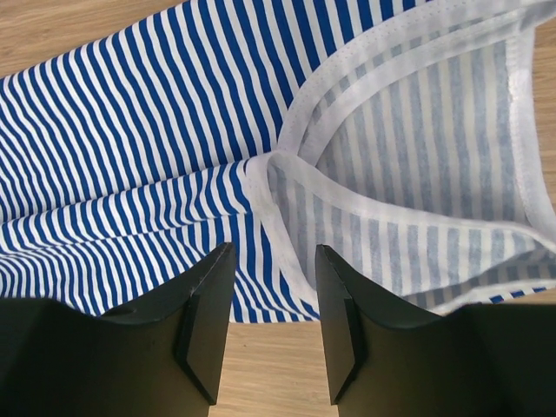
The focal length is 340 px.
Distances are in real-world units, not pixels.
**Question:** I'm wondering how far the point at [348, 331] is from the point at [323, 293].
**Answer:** 4.4 cm

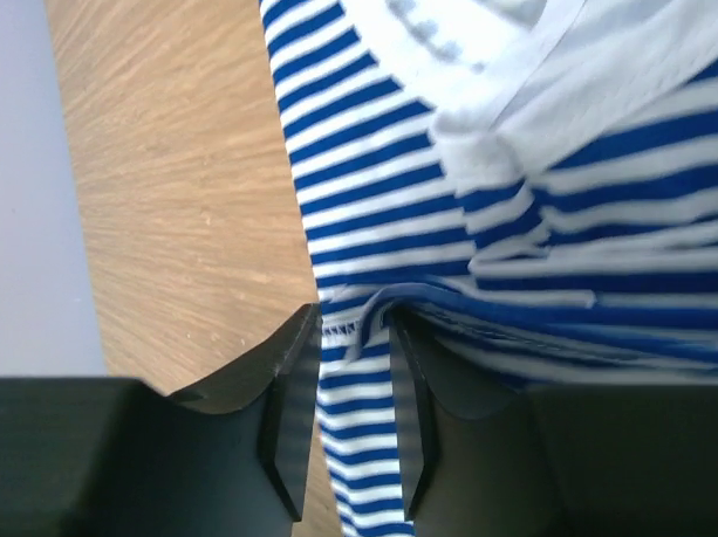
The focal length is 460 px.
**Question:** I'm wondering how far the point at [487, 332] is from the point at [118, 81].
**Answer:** 34.6 cm

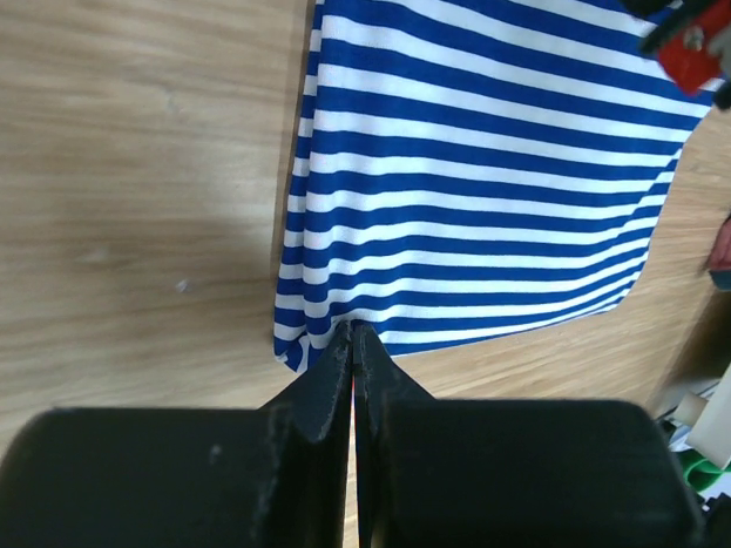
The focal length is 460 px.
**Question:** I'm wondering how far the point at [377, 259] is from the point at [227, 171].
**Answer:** 5.4 cm

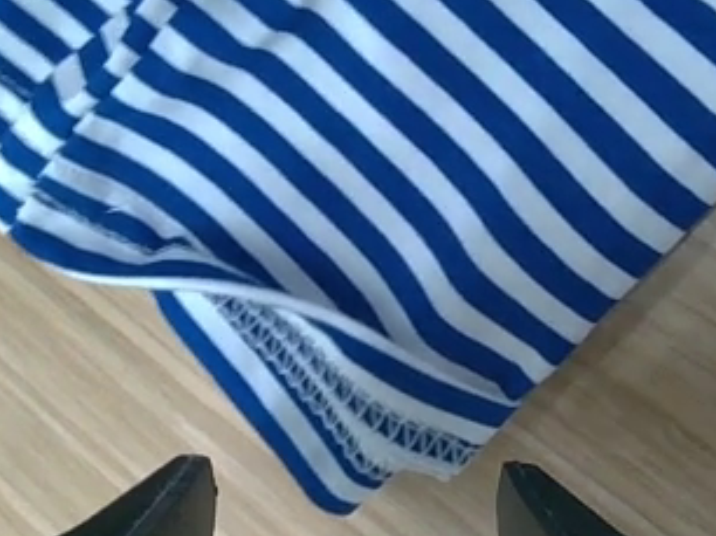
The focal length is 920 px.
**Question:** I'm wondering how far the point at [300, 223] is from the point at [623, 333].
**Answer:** 5.7 cm

